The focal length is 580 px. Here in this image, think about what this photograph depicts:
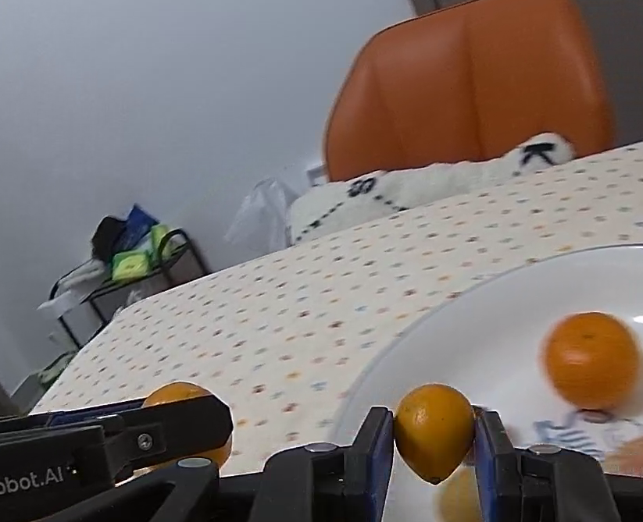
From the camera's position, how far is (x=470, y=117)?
2.714ft

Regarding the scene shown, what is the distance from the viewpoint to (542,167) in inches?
25.51

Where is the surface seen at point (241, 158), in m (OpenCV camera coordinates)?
(-0.274, -0.338, 1.919)

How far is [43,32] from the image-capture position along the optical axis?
1.864 metres

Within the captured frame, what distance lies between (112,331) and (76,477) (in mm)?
525

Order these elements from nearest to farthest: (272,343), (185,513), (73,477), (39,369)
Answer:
1. (185,513)
2. (73,477)
3. (272,343)
4. (39,369)

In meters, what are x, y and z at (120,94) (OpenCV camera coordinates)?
(-0.720, -0.574, 1.909)

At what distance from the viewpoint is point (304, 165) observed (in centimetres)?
188.0

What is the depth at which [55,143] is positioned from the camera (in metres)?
2.059

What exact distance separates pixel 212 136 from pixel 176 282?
51.0 centimetres

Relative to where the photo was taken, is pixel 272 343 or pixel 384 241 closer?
pixel 272 343

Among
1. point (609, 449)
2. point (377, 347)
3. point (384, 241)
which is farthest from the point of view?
point (384, 241)

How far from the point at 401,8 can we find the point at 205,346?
140.4cm

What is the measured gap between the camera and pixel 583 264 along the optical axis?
26.9 cm

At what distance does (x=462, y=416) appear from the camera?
0.130m

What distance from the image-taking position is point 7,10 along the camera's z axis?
1854 mm

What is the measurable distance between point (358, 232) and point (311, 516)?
1.606ft

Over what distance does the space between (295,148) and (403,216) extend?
136.6 centimetres

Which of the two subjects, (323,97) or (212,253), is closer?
(323,97)

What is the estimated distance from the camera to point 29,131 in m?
2.061

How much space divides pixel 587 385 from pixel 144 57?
1.919 metres

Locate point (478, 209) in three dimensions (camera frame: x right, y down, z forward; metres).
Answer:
(0.133, -0.045, 0.485)

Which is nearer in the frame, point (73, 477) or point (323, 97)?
point (73, 477)
